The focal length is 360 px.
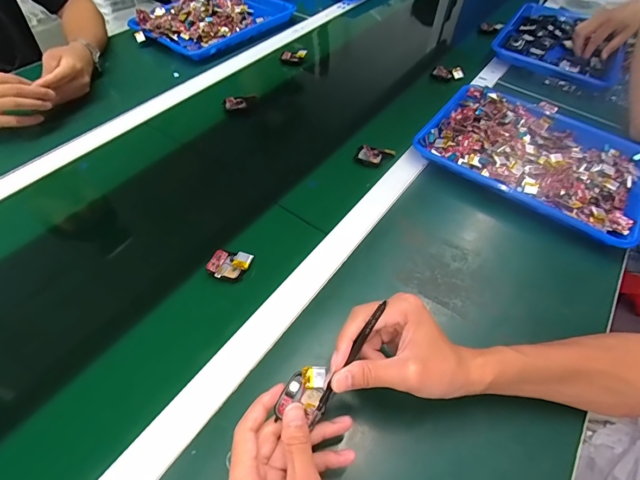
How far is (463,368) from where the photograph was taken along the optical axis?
0.988 ft

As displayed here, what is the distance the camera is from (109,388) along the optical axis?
1.144 feet

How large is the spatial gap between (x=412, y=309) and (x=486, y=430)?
0.155 metres

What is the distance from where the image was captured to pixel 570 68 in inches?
27.63

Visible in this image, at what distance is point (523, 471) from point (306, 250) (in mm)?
322

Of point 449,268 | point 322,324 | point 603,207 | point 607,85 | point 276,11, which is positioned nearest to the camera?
point 322,324

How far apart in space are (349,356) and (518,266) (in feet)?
0.944

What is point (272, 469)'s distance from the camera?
0.943ft

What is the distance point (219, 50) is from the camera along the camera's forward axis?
76.9 centimetres

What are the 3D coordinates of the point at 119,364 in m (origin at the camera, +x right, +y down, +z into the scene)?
(-0.198, 0.123, 0.361)

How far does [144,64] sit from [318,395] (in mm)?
744

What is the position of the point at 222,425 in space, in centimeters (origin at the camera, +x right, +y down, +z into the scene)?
(-9.2, 17.5, 34.2)

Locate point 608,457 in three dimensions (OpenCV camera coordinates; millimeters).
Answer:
(566, 427, 699)

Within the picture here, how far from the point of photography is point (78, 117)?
674 millimetres

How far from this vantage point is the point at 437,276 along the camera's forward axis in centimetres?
45.1

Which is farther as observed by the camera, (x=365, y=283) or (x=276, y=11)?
(x=276, y=11)

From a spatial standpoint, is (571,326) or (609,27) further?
(609,27)

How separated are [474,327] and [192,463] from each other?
32.3cm

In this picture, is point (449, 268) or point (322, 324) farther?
point (449, 268)

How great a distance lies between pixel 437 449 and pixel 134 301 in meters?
1.220

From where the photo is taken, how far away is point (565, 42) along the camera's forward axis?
80.1 centimetres

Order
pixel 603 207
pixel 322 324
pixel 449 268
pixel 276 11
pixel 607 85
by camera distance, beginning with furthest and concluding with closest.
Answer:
pixel 276 11
pixel 607 85
pixel 603 207
pixel 449 268
pixel 322 324

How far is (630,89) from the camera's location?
74.5cm
